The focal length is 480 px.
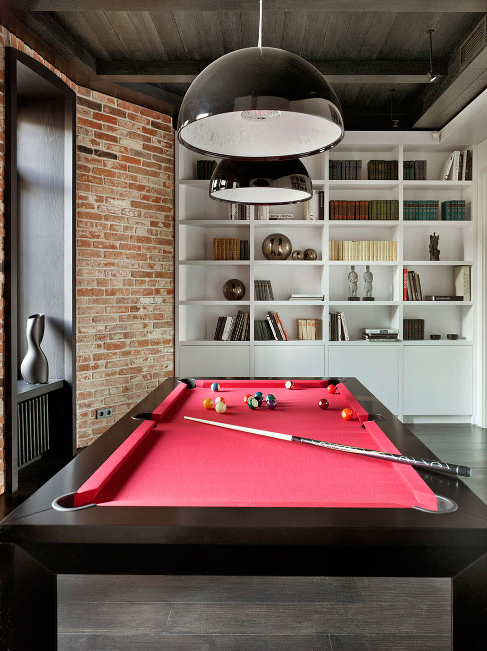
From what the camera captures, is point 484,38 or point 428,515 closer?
point 428,515

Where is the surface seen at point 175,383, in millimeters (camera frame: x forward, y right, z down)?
(2916, -409, 350)

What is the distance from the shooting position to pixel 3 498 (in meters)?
2.94

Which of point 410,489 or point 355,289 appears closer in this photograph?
point 410,489

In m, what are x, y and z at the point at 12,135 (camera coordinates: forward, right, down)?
(2.99, -1.43, -1.17)

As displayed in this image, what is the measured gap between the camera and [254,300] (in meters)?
4.79

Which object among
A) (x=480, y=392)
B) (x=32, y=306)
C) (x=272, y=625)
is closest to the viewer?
(x=272, y=625)

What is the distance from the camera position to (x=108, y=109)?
4.05 m

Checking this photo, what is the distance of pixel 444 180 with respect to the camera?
15.6ft

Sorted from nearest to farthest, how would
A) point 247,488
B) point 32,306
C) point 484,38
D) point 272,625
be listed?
1. point 247,488
2. point 272,625
3. point 484,38
4. point 32,306

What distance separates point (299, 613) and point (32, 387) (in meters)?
2.32

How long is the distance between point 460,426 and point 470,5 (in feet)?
11.5

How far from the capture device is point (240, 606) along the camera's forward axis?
1849mm

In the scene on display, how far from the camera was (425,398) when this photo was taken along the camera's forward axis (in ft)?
15.7

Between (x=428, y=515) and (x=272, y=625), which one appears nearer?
(x=428, y=515)

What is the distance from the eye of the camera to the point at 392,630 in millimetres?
1707

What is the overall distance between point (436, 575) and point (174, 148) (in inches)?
169

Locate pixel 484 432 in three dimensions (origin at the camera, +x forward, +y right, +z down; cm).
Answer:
(448, 223, 99)

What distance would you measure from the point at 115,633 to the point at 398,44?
3956mm

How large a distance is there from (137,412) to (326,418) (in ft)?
2.74

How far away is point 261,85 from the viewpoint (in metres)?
1.27

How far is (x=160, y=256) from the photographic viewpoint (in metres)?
4.52

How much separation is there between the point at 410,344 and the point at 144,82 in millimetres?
3345
